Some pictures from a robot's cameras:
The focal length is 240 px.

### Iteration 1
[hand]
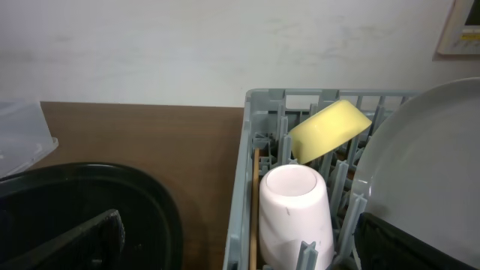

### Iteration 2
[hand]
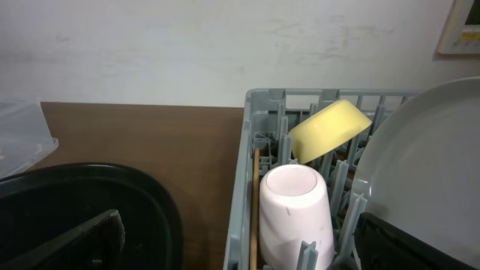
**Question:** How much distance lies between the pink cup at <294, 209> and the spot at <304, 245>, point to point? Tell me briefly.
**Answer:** Around 0.030 m.

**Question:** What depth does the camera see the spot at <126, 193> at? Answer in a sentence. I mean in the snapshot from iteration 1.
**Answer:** It's 0.355 m away.

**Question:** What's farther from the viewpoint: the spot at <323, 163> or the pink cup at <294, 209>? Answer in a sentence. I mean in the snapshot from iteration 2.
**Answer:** I'd go with the spot at <323, 163>.

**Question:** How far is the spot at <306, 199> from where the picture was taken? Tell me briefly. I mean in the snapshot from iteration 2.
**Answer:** Around 0.198 m.

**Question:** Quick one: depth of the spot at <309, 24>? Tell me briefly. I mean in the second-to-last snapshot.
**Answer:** 0.522 m or so.

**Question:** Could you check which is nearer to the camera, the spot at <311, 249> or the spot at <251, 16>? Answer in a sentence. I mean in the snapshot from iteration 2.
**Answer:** The spot at <311, 249> sits closer.

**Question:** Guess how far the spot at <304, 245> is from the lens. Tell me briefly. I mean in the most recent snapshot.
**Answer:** 0.176 m or so.

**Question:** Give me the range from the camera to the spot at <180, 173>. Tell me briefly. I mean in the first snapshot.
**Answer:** Estimated at 0.399 m.

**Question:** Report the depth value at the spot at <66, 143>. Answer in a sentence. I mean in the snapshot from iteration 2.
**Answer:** I'd say 0.494 m.

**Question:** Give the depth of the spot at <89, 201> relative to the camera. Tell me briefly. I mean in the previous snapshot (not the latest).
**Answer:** 0.341 m from the camera.

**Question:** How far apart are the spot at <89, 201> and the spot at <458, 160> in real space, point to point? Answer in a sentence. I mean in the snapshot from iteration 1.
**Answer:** It comes to 0.426 m.

